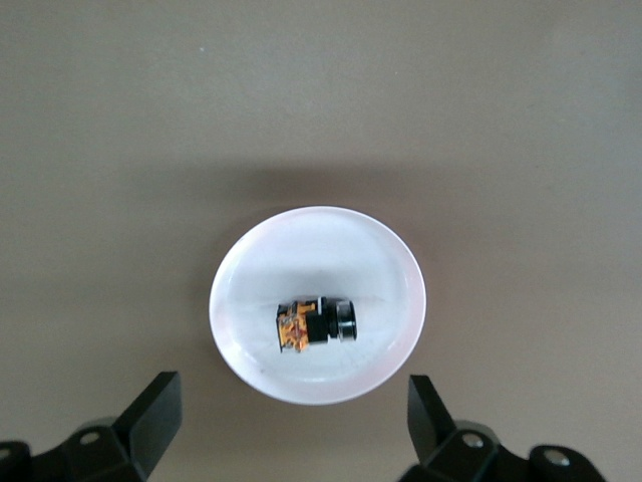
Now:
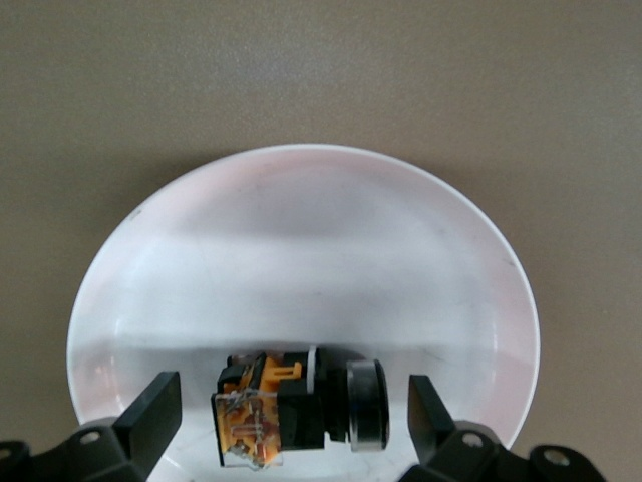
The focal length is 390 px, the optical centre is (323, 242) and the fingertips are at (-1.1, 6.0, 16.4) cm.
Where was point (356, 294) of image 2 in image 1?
[339, 270]
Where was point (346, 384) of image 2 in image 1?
[336, 311]
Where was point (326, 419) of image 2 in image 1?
[328, 326]
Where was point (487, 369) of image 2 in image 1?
[404, 303]
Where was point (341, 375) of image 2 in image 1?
[333, 307]
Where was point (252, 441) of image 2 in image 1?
[294, 339]
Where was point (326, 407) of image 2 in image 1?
[327, 319]
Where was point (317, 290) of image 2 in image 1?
[320, 269]
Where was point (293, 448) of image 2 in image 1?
[313, 342]
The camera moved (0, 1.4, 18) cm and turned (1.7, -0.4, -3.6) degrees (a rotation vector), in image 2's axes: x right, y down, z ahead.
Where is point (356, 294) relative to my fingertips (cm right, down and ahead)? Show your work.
Match in image 1: (339, 270)
Lens distortion: small, but the shift is too small to rely on once the turn is undone
Estimated depth ≈ 16.6 cm
Right of the camera = (x − centre x) × depth ÷ focal length = (356 − 323) × 16.6 ÷ 390 = 1.4 cm
Down from the camera = (y − centre y) × depth ÷ focal length = (294 − 242) × 16.6 ÷ 390 = 2.2 cm
Offset = (right, down, depth) − fingertips = (1.4, 2.2, 16.6) − (-1.1, 6.0, 16.4) = (2.5, -3.8, 0.2) cm
Between the fingers? no
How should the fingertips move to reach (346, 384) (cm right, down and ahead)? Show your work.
Match in image 1: (336, 311)
Lens distortion: small
Without the rotation = (336, 311) rotated by (-1.7, 0.4, 3.6) degrees = (334, 324)
Disparity in y = 324 − 384 = -60 px
Pixels from centre = 324 − 242 = 82 px
Depth = (focal length × move down − pixels from centre × move ahead) ÷ disparity = (390 × 1.4 − 82 × 18) ÷ (-60) = (546 − 1476) ÷ (-60) = -930 ÷ (-60) = 15.5 cm
Right of the camera = (x − centre x) × depth ÷ focal length = (346 − 323) × 15.5 ÷ 390 = 0.9 cm
Down from the camera = (y − centre y) × depth ÷ focal length = (384 − 242) × 15.5 ÷ 390 = 5.6 cm
Offset = (right, down, depth) − fingertips = (0.9, 5.6, 15.5) − (-1.1, 6.0, 16.4) = (2.0, -0.4, -0.9) cm
Between the fingers? maybe
